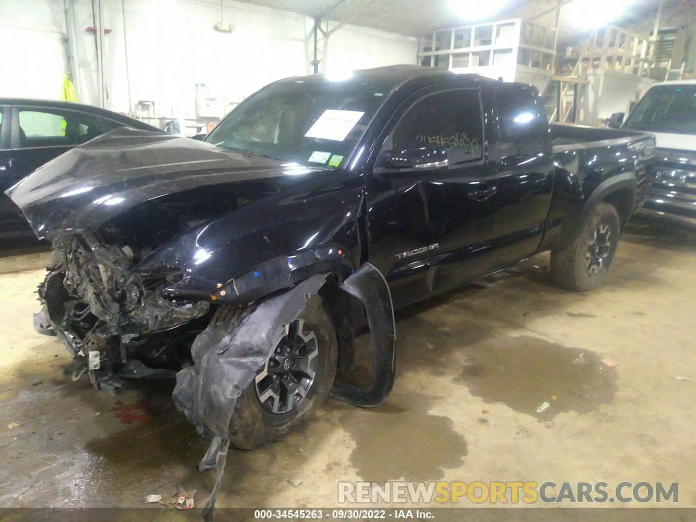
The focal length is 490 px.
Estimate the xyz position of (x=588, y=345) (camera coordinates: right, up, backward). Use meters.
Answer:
(1.74, -0.61, -3.55)

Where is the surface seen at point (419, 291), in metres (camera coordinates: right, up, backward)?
(0.44, -0.19, -3.02)

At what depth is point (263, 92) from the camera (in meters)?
3.59

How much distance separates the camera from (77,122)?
199 inches

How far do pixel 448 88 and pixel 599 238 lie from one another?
230cm

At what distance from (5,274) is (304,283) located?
374 centimetres

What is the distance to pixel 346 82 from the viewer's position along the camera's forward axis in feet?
10.0

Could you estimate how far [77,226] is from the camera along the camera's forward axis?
1.95 m

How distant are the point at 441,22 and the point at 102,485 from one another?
9.17 meters

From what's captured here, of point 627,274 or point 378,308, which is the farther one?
point 627,274

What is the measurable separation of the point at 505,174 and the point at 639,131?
410 centimetres

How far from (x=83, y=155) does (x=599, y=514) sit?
3034 millimetres

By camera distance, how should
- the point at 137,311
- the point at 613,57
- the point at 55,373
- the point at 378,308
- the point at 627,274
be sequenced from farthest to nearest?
the point at 613,57 > the point at 627,274 > the point at 55,373 > the point at 378,308 > the point at 137,311

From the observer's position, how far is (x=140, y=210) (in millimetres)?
2027

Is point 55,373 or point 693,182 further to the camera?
point 693,182

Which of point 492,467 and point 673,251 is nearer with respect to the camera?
point 492,467

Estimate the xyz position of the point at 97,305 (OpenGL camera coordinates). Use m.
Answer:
(-1.11, -0.20, -2.19)

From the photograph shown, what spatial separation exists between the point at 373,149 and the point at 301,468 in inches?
63.9

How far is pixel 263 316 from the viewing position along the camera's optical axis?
2.05m

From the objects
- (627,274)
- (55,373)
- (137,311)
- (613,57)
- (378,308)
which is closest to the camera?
(137,311)

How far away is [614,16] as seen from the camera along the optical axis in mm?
11148

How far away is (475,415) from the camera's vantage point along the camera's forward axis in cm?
273

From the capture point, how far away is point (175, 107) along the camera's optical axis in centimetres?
712
